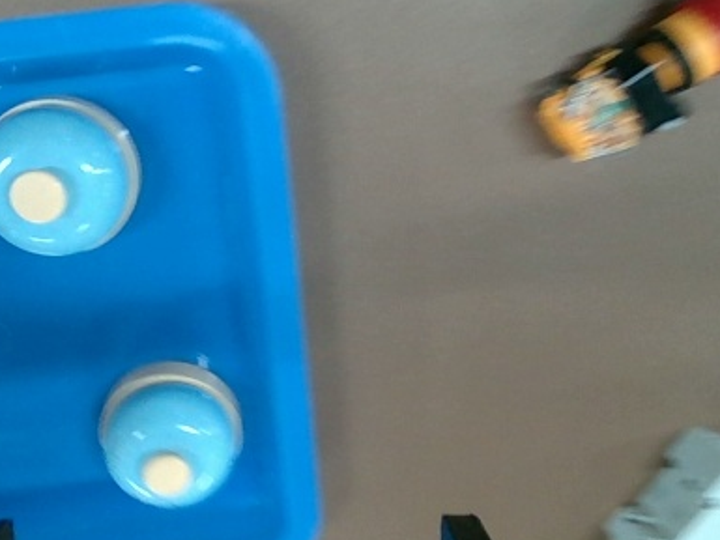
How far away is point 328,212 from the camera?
1.041 feet

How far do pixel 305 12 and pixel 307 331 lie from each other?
140mm

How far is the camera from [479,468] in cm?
37.7

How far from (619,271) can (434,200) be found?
3.79 inches

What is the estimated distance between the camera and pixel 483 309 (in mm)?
346

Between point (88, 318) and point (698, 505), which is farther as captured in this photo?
point (698, 505)

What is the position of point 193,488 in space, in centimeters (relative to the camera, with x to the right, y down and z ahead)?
(-7.2, 9.5, 30.7)

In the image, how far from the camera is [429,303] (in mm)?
340

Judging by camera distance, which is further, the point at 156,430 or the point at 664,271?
the point at 664,271

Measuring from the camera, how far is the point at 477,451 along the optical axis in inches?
14.69

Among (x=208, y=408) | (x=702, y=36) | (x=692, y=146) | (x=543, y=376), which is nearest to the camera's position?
(x=702, y=36)

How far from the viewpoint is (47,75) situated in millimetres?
271

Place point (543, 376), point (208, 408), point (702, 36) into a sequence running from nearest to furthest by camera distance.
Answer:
1. point (702, 36)
2. point (208, 408)
3. point (543, 376)

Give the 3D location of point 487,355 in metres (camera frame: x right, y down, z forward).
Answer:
(0.060, 0.041, 0.355)

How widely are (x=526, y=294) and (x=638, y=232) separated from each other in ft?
0.187

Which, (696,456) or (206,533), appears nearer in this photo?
(206,533)

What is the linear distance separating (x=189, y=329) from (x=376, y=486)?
0.128 metres

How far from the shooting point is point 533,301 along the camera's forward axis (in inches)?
13.72

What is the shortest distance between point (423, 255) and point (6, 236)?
0.581 feet

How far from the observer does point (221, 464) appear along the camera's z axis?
31.3cm

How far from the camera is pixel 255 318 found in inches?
12.28

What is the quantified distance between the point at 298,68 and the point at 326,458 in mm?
189

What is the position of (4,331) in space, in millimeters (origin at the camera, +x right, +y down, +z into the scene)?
(-160, 28, 309)
